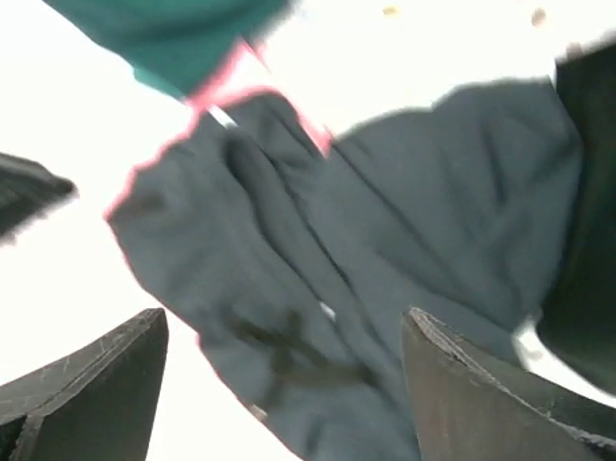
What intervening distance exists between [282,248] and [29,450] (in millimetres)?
294

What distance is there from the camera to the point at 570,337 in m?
0.35

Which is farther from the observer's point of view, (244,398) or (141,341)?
(244,398)

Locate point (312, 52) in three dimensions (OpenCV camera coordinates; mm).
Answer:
(3, -152, 461)

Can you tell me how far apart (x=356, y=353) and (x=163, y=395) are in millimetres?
201

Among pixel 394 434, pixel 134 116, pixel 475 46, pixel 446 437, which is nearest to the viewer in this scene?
pixel 446 437

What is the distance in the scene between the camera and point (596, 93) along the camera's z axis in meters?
0.38

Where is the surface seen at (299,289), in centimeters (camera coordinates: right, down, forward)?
(-0.6, 4.0, 35.8)

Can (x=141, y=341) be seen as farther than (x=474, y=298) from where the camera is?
No

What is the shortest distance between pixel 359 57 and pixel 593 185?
20.5cm

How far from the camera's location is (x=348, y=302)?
0.35m

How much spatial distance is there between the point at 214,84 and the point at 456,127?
21.0cm

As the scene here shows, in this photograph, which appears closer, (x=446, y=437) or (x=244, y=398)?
(x=446, y=437)

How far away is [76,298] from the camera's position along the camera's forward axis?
0.49 meters

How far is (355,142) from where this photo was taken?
381mm

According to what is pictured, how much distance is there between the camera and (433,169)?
1.209 feet

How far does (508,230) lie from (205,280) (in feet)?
0.70

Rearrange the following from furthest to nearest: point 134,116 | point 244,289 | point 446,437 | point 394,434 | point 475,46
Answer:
point 134,116 → point 475,46 → point 244,289 → point 394,434 → point 446,437

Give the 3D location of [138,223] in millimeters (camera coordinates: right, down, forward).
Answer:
(-133, -5, 415)

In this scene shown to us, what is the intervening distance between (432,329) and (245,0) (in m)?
0.35

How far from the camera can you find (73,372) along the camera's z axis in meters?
0.09

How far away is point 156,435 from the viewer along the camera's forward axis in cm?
44.3

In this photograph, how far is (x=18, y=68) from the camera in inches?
21.90
